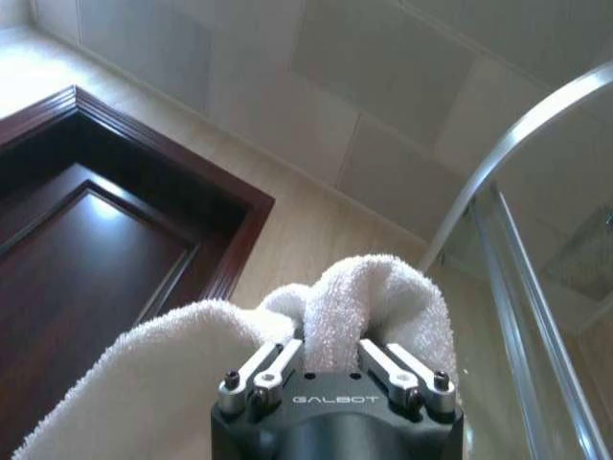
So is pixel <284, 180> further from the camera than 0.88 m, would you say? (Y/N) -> Y.
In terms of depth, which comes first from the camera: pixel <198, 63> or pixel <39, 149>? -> pixel <39, 149>
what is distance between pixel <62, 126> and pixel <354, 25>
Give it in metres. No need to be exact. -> 1.0
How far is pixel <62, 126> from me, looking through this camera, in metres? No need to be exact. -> 1.1
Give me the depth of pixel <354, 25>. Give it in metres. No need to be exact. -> 1.1
